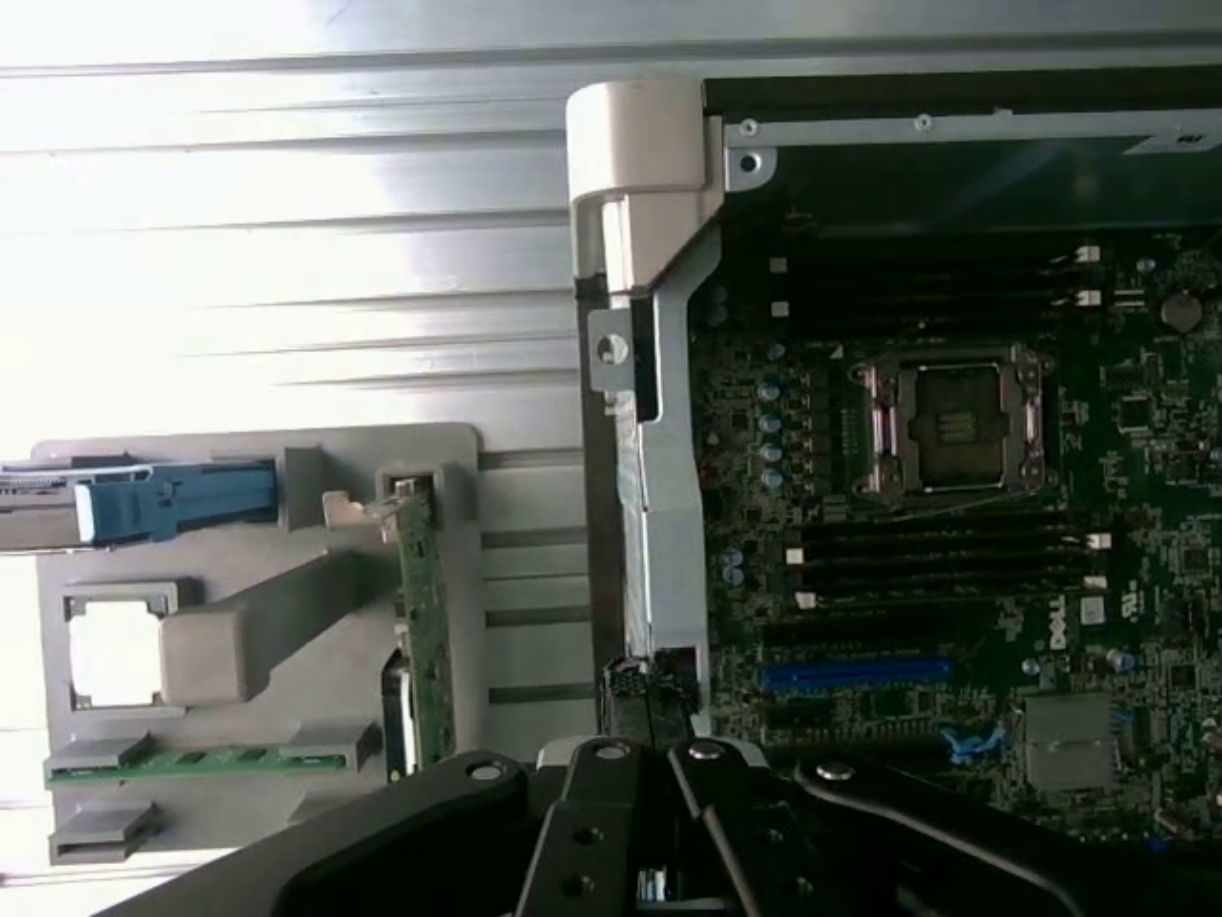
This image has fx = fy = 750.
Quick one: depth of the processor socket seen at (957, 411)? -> The processor socket seen at (957, 411) sits 36.1 cm from the camera.
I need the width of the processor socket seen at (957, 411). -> A gripper closing on the processor socket seen at (957, 411) needs an opening of about 8.5 cm.
